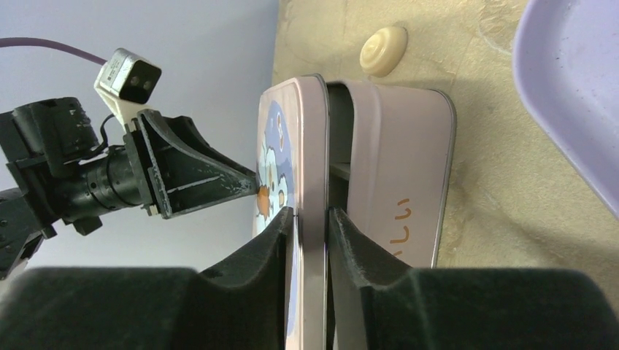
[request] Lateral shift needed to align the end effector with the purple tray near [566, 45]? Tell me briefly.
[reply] About 8.7 centimeters to the right, I think.
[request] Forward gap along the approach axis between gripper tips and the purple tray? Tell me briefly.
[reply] Still 2.1 centimeters.
